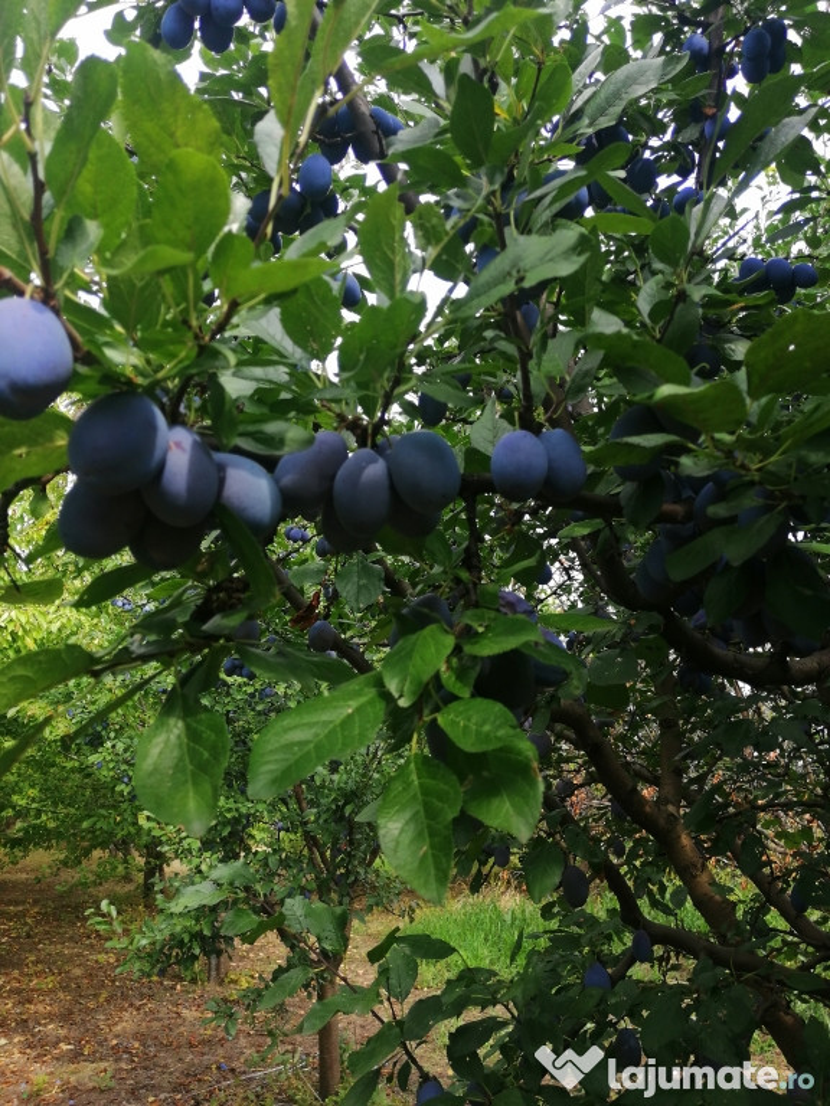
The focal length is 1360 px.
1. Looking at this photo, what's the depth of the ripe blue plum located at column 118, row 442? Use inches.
21.3 inches.
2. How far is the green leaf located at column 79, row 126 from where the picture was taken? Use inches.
20.9 inches.
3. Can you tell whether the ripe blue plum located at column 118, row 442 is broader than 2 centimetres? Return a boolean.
True
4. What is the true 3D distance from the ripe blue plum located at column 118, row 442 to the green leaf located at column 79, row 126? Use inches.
4.9 inches.
